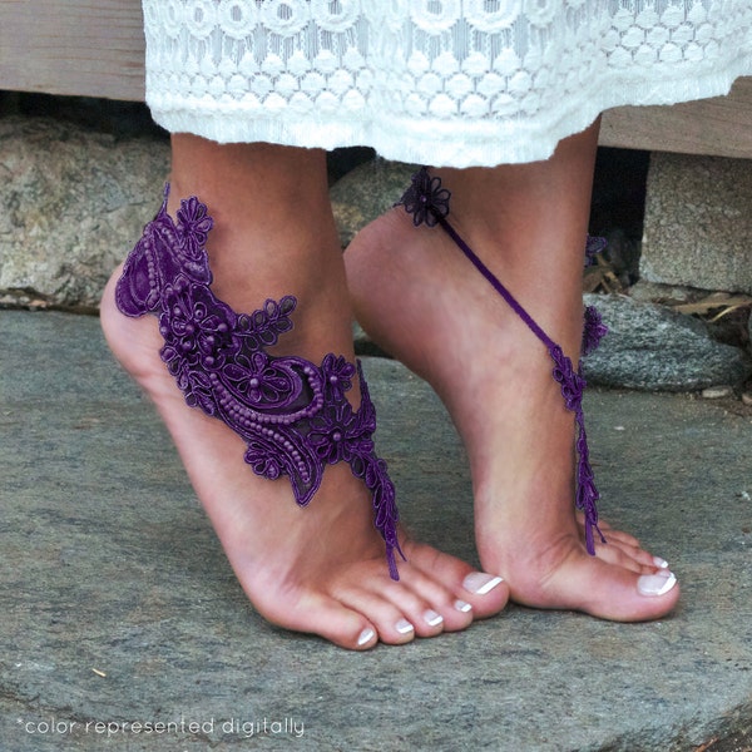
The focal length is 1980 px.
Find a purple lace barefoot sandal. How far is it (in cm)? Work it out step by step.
Position in the image: (247, 375)
Opposite edges: (138, 243), (401, 552)
Apparent span = sqrt((401 - 138)^2 + (552 - 243)^2) = 406 px
Actual span: about 18.5 cm
Distance = focal length * actual span / apparent span = 1980 * 18.5 / 406 = 90.2 cm
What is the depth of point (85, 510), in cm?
104.0
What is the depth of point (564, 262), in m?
0.93
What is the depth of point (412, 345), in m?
0.99
